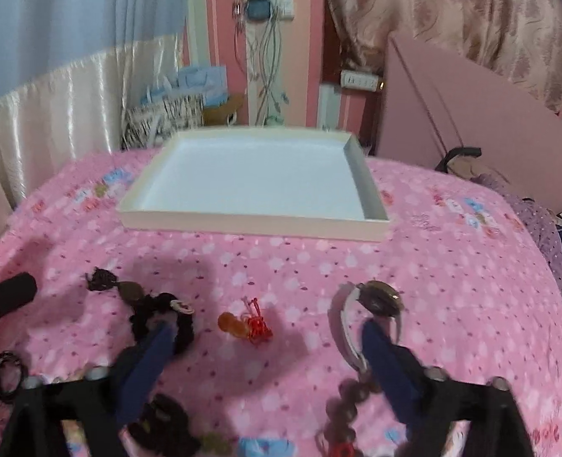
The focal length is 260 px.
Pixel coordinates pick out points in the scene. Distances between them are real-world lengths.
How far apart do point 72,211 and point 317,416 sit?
41.6 centimetres

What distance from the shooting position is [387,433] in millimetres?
144

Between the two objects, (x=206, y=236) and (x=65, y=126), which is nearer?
(x=206, y=236)

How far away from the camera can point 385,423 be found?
0.150 m

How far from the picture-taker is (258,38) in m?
0.799

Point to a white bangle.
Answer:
(344,329)

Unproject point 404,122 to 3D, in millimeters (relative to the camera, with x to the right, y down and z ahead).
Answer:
(461, -399, 830)

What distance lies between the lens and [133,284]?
232 millimetres

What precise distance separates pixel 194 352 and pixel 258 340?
56 mm

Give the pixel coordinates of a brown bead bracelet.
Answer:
(348, 409)

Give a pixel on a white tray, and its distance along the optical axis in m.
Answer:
[251, 228], 0.288 m

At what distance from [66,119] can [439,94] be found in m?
1.177

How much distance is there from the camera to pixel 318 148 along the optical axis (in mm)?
456

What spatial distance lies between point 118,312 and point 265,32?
1016mm

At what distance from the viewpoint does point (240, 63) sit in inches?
34.59

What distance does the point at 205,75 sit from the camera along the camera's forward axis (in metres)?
0.849

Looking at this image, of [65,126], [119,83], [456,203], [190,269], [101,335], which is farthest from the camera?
[119,83]

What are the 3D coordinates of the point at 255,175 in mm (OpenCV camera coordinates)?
(-37, -79, 383)

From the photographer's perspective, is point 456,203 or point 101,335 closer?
point 101,335

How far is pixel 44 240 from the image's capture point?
262 mm
